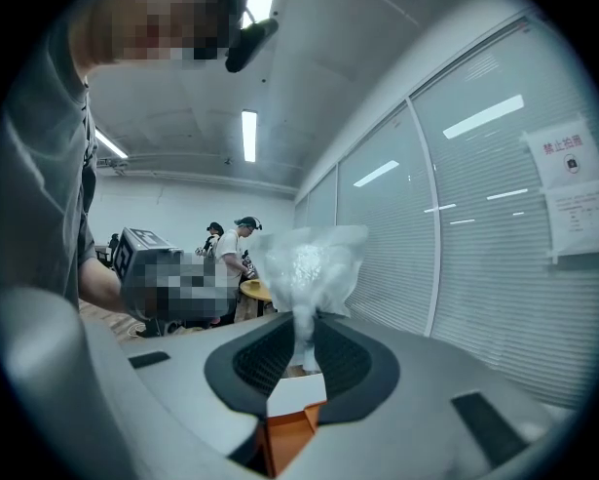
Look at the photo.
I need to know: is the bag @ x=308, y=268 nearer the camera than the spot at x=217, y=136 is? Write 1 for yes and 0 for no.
1
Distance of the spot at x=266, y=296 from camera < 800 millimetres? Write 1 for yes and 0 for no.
0
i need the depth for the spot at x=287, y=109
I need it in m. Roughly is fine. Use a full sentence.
Looking through the camera, the spot at x=287, y=109 is about 2.09 metres away.
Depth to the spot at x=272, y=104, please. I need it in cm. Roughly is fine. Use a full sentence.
The z-distance from the camera to the spot at x=272, y=104 is 200 centimetres.
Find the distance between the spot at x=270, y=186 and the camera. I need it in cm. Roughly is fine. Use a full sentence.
The spot at x=270, y=186 sits 346 centimetres from the camera.
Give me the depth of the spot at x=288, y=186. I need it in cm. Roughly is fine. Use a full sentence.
The estimated depth of the spot at x=288, y=186 from the camera is 358 centimetres.
